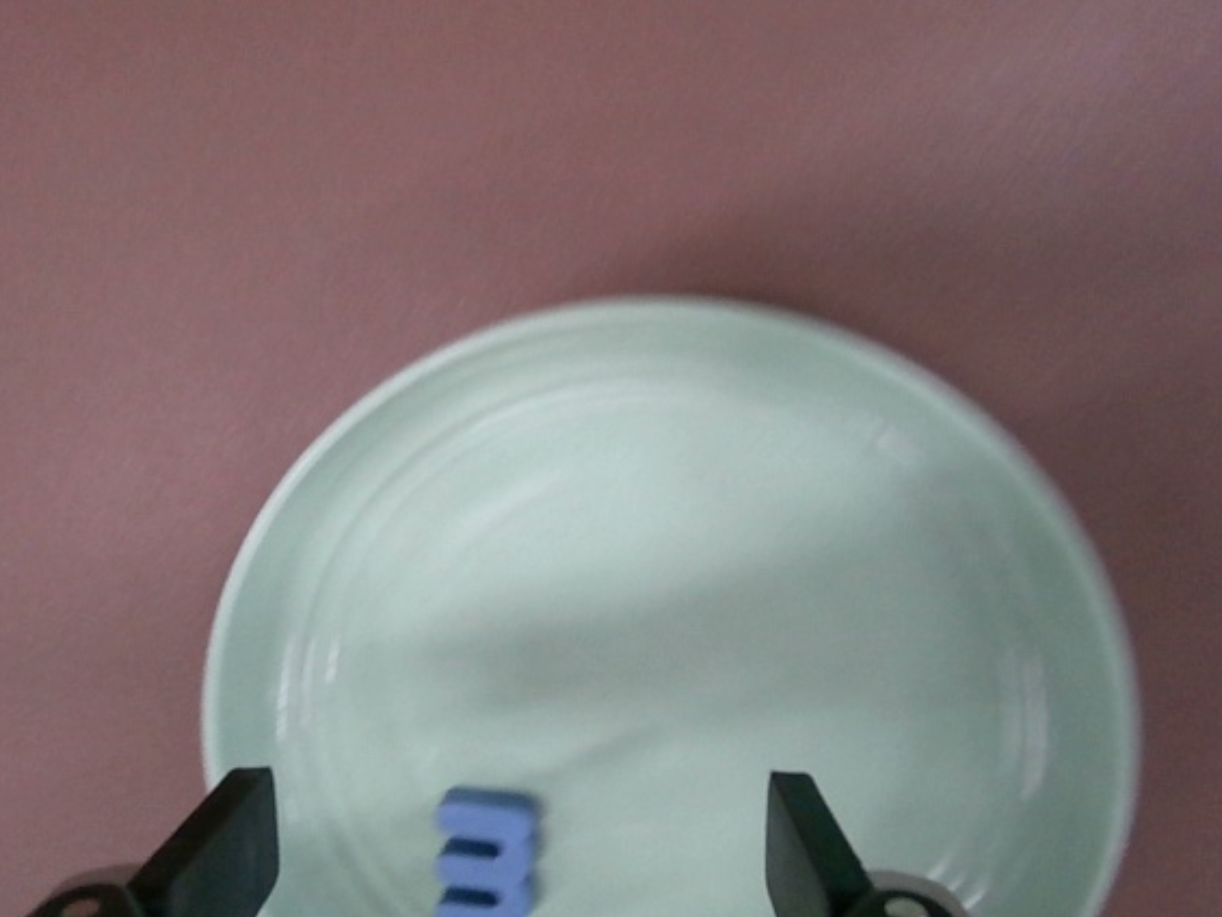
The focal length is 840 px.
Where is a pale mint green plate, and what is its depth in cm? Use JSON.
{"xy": [641, 556], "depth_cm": 19.6}
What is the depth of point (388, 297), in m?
0.195
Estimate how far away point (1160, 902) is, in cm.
20.5
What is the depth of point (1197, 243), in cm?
17.8
